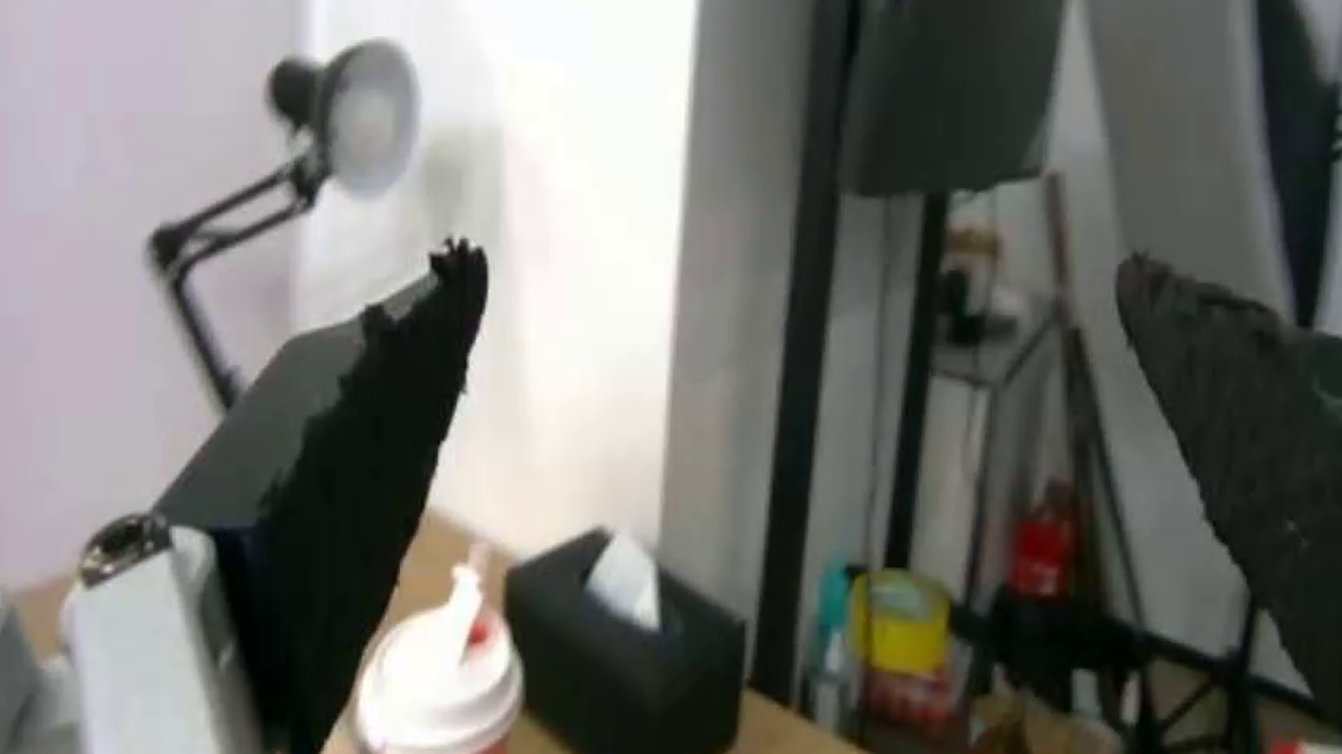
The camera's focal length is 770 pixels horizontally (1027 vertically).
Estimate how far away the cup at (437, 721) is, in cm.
40.2
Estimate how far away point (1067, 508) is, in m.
2.614
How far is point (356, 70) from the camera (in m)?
0.778
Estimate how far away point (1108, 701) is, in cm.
194.2
